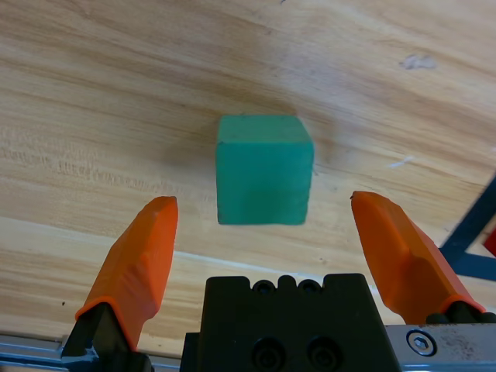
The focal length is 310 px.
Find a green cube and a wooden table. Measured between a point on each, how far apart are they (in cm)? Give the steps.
Green cube: pixel (263, 180), depth ~ 12.9 cm
Wooden table: pixel (94, 93), depth ~ 14.9 cm
Offset across the image ~ 9.3 cm
Depth offset = 14.9 - 12.9 = 2.0 cm
Straight-line distance = sqrt(offset across the image**2 + depth offset**2) = sqrt(9.3**2 + 2.0**2) = 9.5 cm
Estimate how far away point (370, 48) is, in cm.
14.2
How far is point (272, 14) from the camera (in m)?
0.135
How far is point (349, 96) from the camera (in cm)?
15.3
